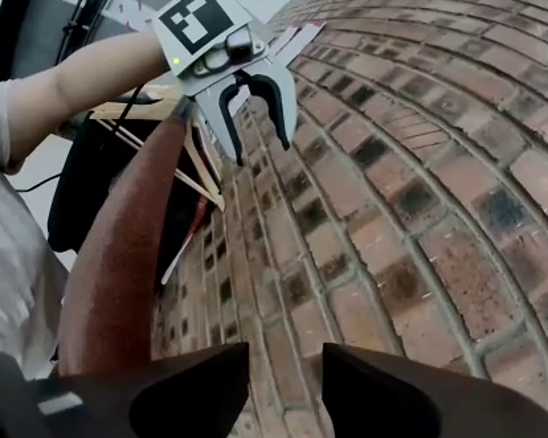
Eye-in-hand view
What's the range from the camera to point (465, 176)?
Roughly 156 millimeters

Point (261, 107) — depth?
Roughly 610 millimeters

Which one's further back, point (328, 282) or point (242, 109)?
Point (242, 109)

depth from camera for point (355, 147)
Roughly 279 millimeters

